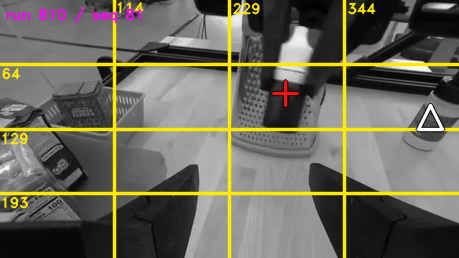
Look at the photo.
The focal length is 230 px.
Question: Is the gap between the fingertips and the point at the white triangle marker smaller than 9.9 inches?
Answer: no

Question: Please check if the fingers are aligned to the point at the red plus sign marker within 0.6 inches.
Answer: no

